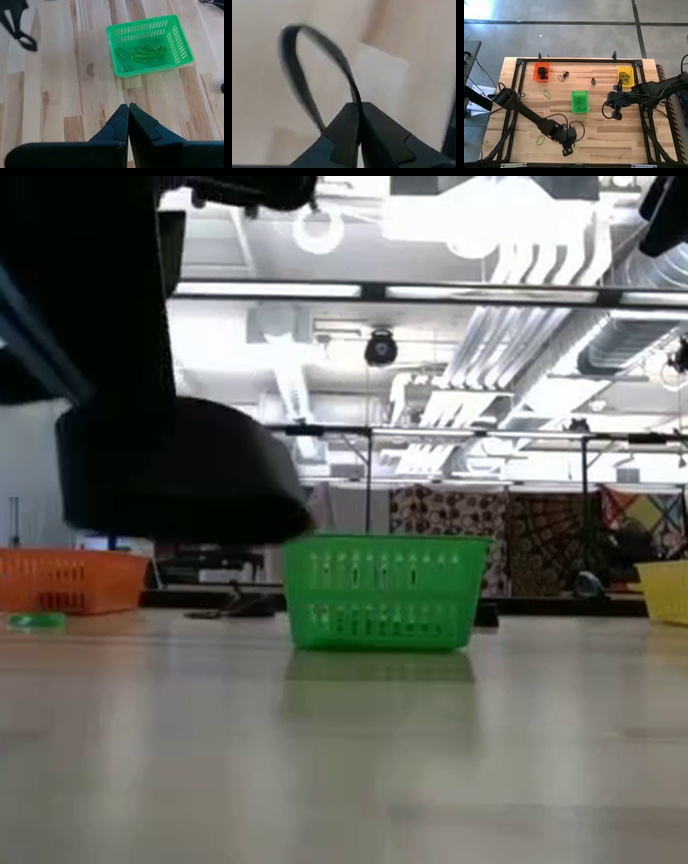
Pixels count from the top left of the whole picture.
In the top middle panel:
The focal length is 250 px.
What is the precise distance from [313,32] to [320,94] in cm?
4.1

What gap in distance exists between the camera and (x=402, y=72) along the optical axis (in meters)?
0.188

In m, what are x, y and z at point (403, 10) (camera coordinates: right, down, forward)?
(0.044, -0.055, 0.186)

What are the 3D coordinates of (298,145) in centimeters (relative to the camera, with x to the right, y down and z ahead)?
(-2.9, 3.9, 16.2)

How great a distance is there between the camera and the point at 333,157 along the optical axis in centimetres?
6.2

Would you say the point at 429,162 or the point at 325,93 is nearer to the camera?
the point at 429,162

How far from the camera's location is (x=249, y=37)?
0.147 metres

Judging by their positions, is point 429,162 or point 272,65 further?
point 272,65

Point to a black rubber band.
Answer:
(312, 73)

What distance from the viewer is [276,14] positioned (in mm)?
152

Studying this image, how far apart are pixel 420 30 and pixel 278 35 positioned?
107mm

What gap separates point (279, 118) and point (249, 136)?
20 mm

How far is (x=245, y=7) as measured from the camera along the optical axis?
0.145m

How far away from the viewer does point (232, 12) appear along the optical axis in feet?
0.467

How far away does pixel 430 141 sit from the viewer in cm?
20.1

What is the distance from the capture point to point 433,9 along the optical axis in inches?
7.71

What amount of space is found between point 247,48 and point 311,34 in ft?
0.132

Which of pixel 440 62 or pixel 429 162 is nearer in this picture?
pixel 429 162
